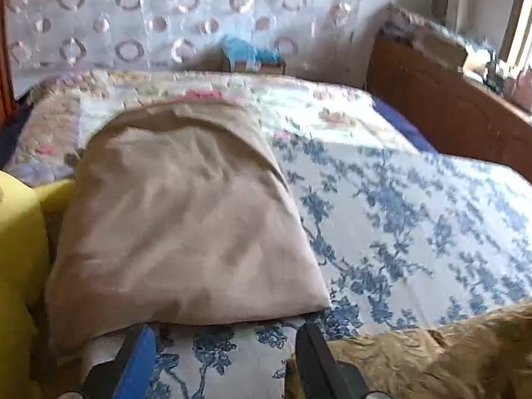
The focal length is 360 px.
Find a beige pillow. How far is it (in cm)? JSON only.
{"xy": [175, 216], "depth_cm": 22.7}
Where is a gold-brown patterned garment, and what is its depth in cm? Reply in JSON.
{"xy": [495, 378], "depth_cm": 13.2}
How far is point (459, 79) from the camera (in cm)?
139.5
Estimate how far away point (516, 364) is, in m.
0.13
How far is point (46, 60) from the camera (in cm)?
161.0
